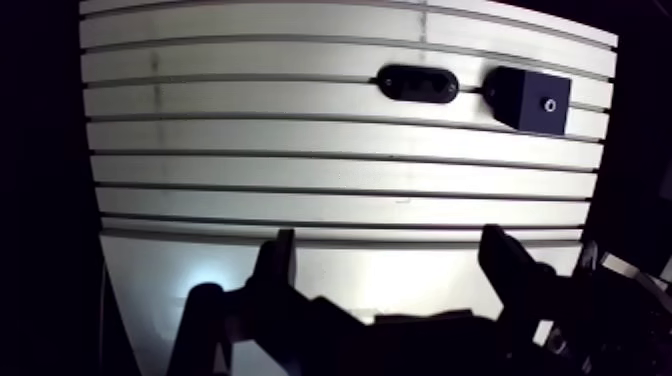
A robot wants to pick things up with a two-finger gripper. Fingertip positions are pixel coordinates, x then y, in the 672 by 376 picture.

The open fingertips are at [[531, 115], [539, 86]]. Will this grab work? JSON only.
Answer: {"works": false, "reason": "too_narrow"}

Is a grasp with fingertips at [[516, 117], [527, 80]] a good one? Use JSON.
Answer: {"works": false, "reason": "too_narrow"}

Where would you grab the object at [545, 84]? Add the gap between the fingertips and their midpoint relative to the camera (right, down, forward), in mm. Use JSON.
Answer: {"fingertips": [[525, 134], [534, 66]], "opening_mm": 90, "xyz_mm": [265, -116, 426]}

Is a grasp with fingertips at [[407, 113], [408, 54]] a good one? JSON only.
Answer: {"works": true}

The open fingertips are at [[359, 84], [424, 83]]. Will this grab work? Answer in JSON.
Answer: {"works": false, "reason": "finger_hits_object"}

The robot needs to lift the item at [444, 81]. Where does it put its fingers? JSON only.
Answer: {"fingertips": [[418, 110], [419, 57]]}

